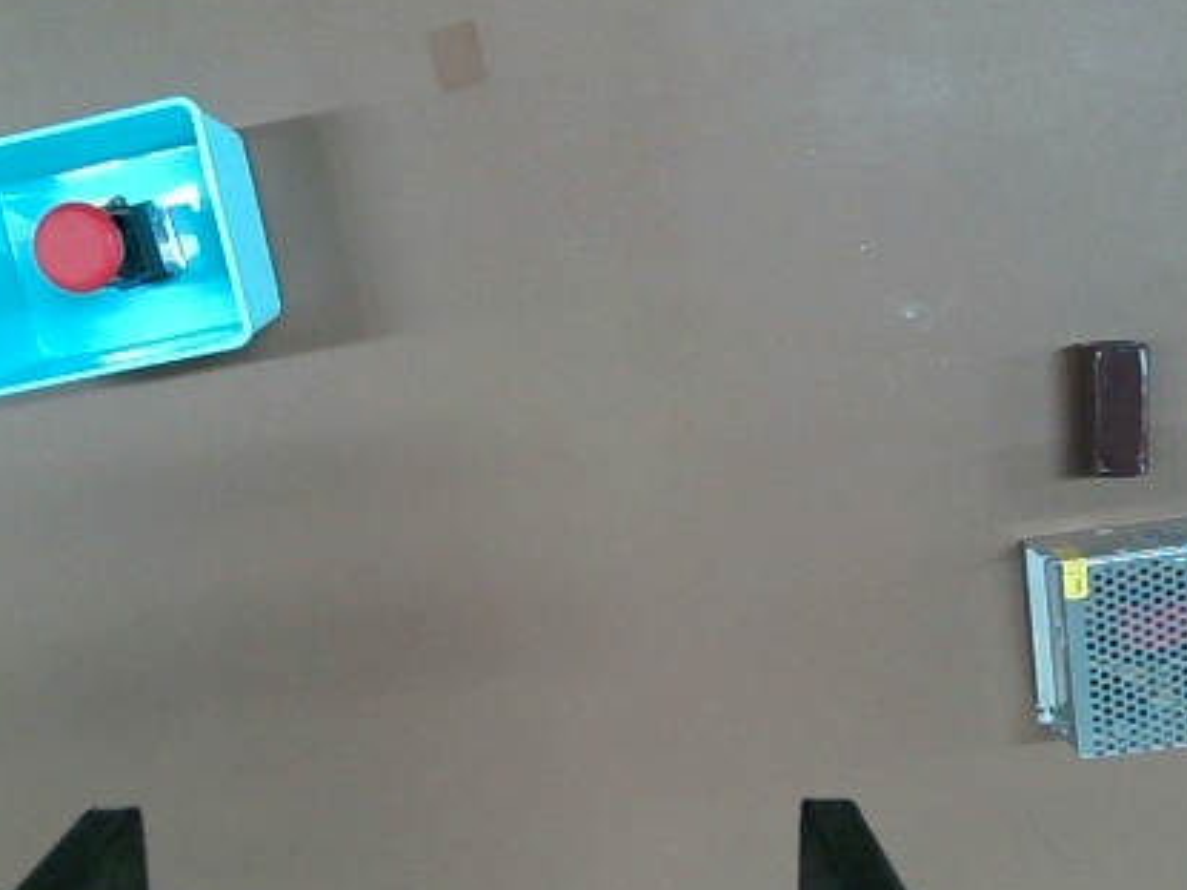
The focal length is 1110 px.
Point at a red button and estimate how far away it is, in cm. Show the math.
Position in the image: (78, 253)
Endpoints: (35, 247), (124, 247)
Size in the image = 124 - 35 = 89 px
Physical size ≈ 3.8 cm
Distance from the camera = focal length × physical size / size in the image = 1110 × 3.8 / 89 = 47.4 cm
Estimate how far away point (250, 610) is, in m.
0.584
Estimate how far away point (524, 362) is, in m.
0.549
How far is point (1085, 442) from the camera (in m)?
0.534
